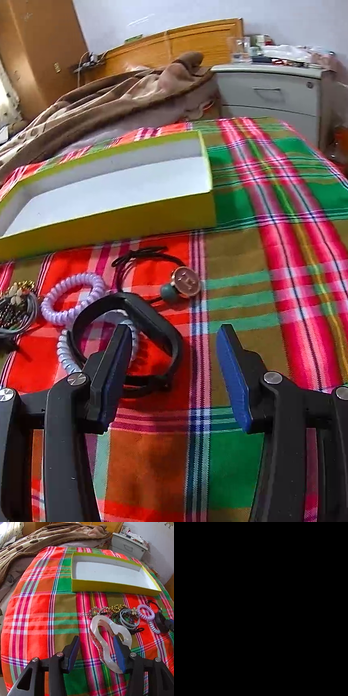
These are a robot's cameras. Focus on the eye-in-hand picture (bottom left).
lens-to-yellow box seen at (111, 587) distance: 18.3cm
est. distance the pearly white hair clip seen at (109, 639) to the yellow box seen at (111, 587): 11.1cm
farther of the pearly white hair clip seen at (109, 639) and point (74, 591): Point (74, 591)
less depth (point (91, 681) vs the plaid cloth seen at (41, 609)): Point (91, 681)
point (47, 671) camera distance: 6.4cm
depth to point (39, 587): 18.0cm
